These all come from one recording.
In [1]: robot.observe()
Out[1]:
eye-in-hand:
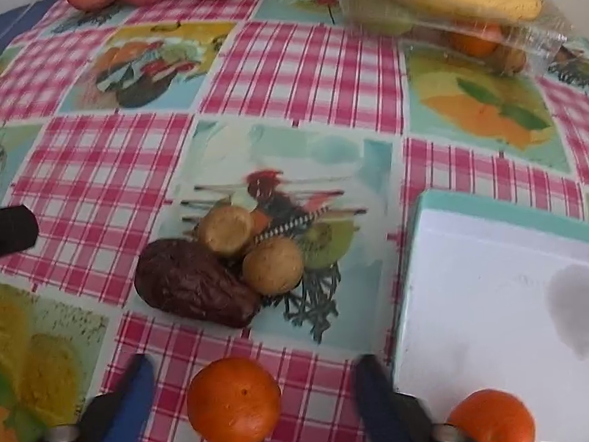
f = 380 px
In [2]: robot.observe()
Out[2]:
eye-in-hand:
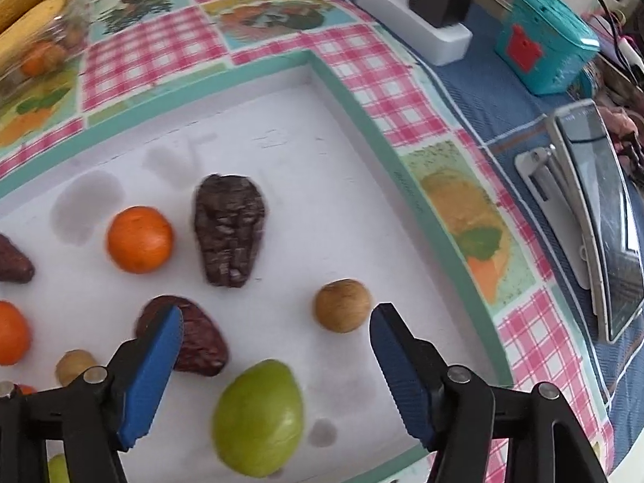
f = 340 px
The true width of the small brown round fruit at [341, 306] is 28 mm.
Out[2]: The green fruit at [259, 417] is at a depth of 114 mm.
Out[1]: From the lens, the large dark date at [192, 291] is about 152 mm away.
